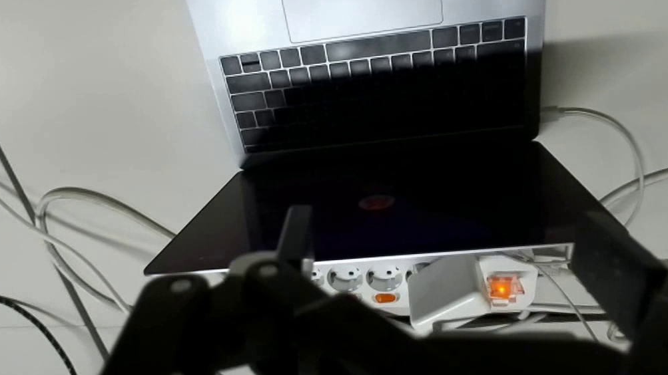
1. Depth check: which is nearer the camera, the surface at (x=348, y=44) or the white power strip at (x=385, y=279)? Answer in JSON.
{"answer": "surface at (x=348, y=44)"}
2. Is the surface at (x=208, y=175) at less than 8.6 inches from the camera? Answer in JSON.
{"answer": false}
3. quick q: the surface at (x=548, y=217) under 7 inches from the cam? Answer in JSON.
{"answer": false}
